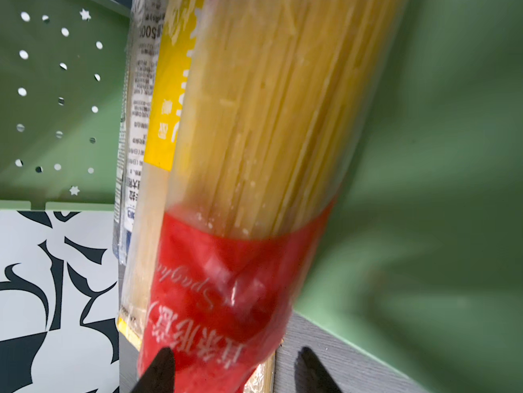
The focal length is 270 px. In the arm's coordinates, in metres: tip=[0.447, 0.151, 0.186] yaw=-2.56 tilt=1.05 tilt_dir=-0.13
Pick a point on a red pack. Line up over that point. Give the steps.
Red pack: at (222, 280)
Where the gripper would land: (234, 359)
Offset right in the image ≈ 0.005 m (as if seen from straight overhead; perspective puts the point's pixel left of the landing spot)
Offset up in the image ≈ 0.026 m
Image right, in the arm's axes = (cos(yaw), sin(yaw)) = (cos(-2.56), sin(-2.56)) = (-0.836, -0.549)
Image up, in the arm's axes = (-sin(yaw), cos(yaw)) = (0.549, -0.836)
Move = offset right × image right + offset up × image up = 0.005 × (-0.836, -0.549) + 0.026 × (0.549, -0.836) = (0.010, -0.024) m
New position = tip + move = (0.447, 0.151) + (0.010, -0.024) = (0.457, 0.127) m
Length of the move = √(0.010² + (-0.024)²) = 0.026 m
Lined up before moving (within 0.02 m)? 0.026 ≥ 0.02, so no
